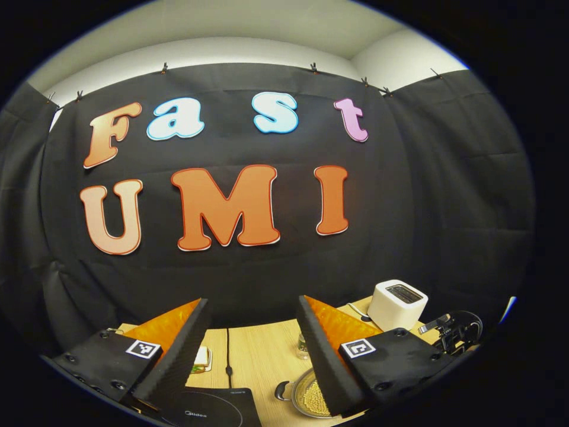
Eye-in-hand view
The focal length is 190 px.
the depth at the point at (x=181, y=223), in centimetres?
60.7
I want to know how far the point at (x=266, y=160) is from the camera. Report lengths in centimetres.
67.4
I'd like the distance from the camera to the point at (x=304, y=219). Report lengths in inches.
28.8
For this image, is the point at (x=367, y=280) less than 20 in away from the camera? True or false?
False
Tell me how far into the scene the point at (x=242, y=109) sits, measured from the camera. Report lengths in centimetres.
63.6
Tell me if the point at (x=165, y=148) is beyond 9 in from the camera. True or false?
True
